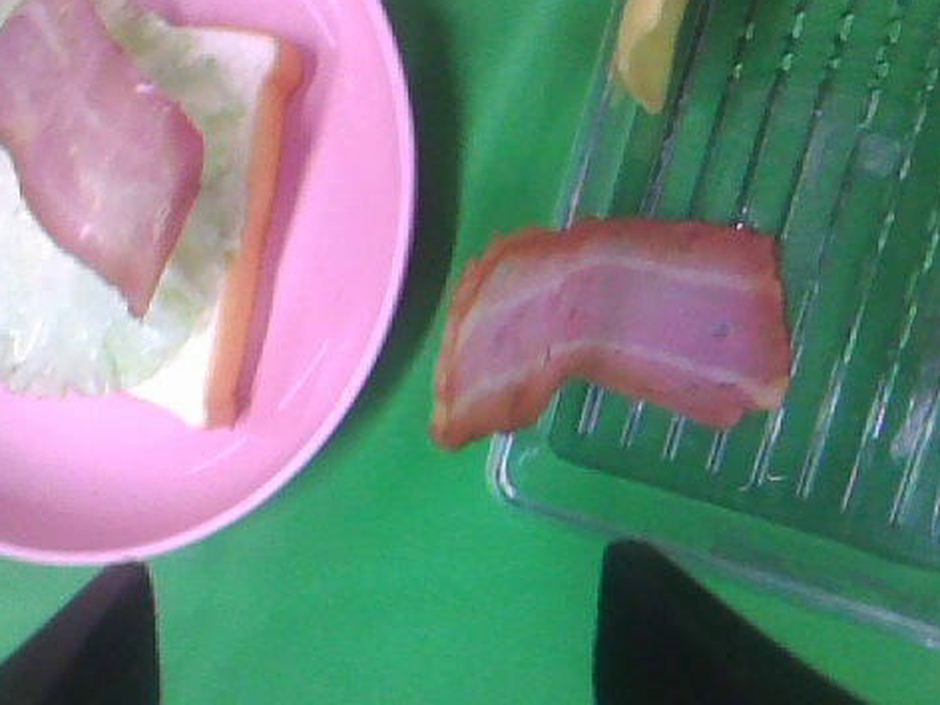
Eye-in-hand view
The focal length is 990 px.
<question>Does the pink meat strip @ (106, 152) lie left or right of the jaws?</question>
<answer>left</answer>
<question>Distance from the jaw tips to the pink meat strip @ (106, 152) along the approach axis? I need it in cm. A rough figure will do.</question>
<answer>14 cm</answer>
